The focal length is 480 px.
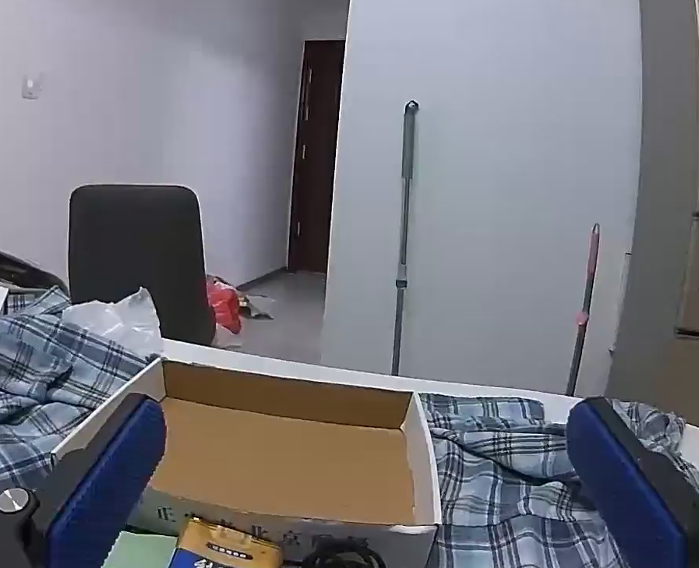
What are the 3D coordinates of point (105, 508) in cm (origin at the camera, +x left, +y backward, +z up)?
(4.9, -8.0, -4.6)

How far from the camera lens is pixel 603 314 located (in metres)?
1.339

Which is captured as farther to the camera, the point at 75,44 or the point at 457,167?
the point at 75,44

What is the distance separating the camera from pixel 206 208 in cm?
304.4

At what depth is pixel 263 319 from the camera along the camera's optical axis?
3.131m

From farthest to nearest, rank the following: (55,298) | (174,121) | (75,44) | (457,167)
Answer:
(174,121)
(75,44)
(457,167)
(55,298)

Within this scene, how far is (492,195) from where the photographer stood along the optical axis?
4.520 ft

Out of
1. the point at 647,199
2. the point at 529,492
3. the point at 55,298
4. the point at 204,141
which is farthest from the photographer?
the point at 204,141

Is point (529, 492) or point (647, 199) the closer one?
point (529, 492)

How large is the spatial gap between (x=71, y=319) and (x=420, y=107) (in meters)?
1.212

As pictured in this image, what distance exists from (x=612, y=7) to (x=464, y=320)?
1.120 metres

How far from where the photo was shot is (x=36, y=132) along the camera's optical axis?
1611 millimetres

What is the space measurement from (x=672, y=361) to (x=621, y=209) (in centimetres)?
58.0

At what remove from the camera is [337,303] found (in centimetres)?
156.9

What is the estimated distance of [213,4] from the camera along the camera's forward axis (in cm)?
260.9

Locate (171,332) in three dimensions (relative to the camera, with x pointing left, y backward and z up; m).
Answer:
(0.476, -1.220, -0.132)

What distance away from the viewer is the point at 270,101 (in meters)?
3.653

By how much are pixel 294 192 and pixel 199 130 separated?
1.603 meters

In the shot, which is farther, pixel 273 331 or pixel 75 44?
pixel 273 331

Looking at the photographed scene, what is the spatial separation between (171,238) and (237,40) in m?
2.461

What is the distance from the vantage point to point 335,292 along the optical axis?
1.565 m

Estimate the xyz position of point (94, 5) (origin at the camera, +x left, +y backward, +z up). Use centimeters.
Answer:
(119.8, -171.3, 127.2)

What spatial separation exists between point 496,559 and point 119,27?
251.3 centimetres
